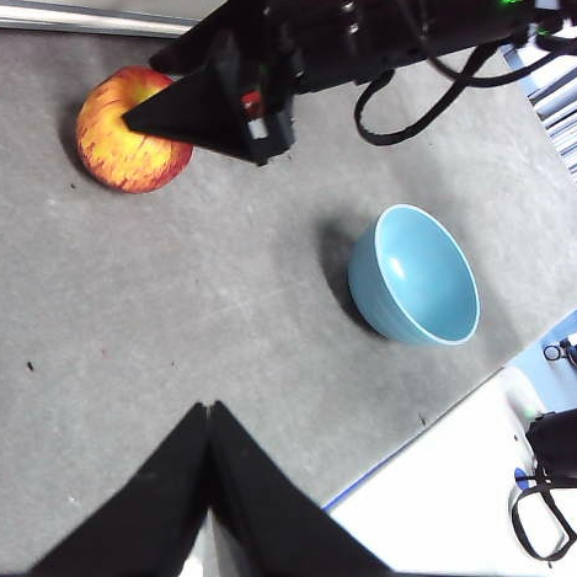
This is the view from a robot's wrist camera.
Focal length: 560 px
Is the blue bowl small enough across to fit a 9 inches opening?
Yes
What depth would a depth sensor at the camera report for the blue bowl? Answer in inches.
Roughly 20.0 inches
